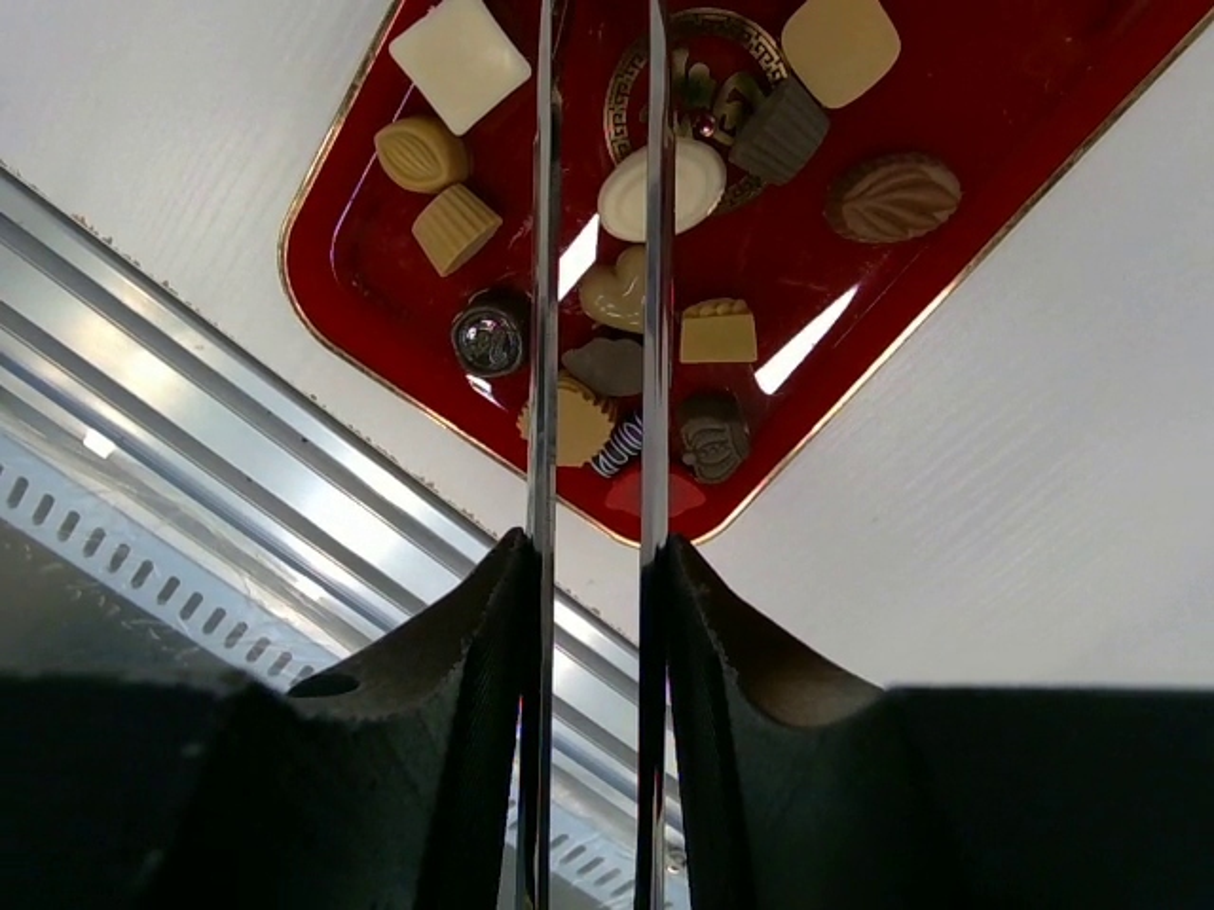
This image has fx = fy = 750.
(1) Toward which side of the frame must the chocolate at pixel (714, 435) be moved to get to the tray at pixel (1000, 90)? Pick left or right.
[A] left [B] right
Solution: B
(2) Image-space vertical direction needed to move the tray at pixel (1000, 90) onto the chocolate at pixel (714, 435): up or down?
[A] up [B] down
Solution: B
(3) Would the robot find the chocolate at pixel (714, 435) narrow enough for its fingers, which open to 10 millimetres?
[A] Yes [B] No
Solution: B
